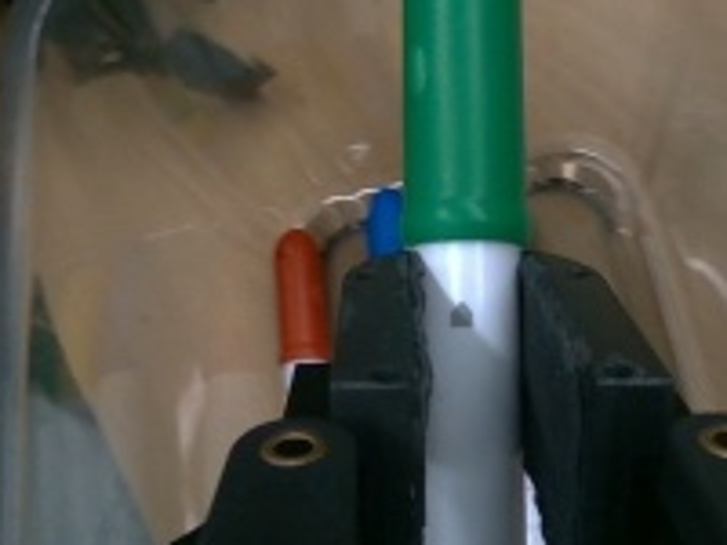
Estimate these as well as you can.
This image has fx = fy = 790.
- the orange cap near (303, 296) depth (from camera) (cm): 26
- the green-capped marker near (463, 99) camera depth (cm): 11
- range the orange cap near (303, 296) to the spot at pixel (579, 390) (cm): 19
